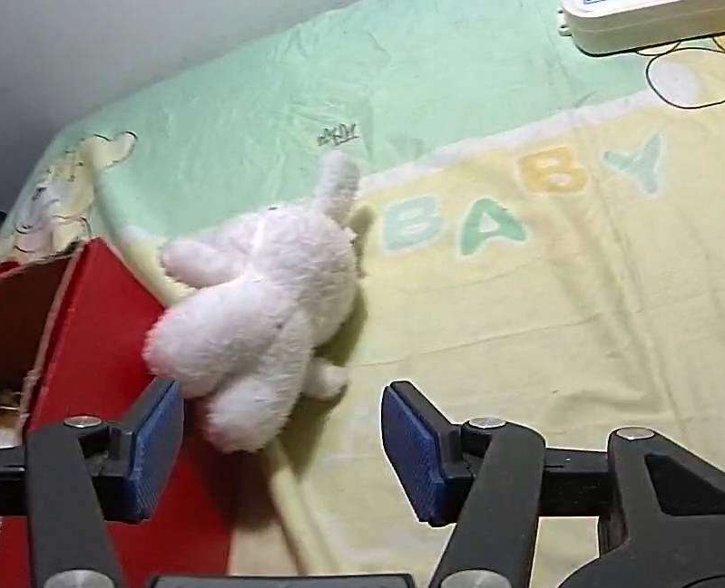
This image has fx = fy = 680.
The white rabbit at (258,326) appears at a camera distance of 28 centimetres.
In the real scene, point (249,55) and point (326,565) are separated by 49 centimetres, point to point.
The depth at the bed at (690,326) is 27 centimetres.
Point (37,196) has a depth from the camera of 61 centimetres.
Looking through the camera, point (113,47) is about 63 centimetres away.
